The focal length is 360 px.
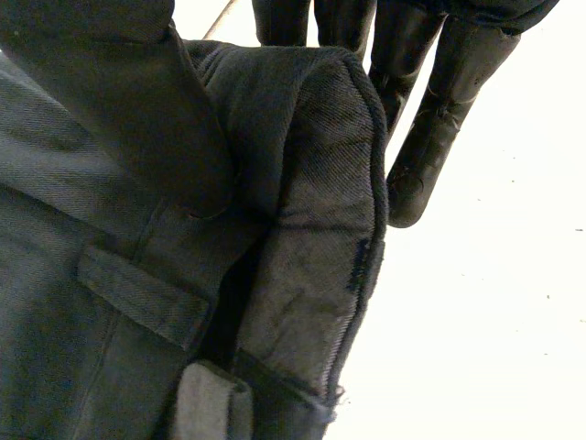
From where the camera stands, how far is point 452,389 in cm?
61.5

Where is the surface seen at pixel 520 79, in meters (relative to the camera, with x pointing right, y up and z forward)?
(0.422, 0.252, 0.653)

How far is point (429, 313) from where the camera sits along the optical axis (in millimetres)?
645

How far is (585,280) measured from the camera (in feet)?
1.90

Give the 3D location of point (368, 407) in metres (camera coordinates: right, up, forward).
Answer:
(0.144, -0.348, 0.655)

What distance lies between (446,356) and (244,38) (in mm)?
802

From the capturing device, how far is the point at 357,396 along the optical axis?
664 millimetres

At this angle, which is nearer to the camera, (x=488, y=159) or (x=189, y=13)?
(x=488, y=159)

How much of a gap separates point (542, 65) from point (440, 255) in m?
0.39

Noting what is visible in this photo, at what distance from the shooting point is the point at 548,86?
2.089ft

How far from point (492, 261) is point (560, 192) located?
0.16 m

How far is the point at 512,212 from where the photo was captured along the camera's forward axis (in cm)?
62.6

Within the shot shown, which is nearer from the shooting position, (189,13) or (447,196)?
(447,196)

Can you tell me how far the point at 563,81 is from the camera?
2.067ft

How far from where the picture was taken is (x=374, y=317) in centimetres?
67.4

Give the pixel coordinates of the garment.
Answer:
(311, 230)

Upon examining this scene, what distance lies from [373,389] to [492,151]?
19.05 inches

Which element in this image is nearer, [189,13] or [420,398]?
[420,398]
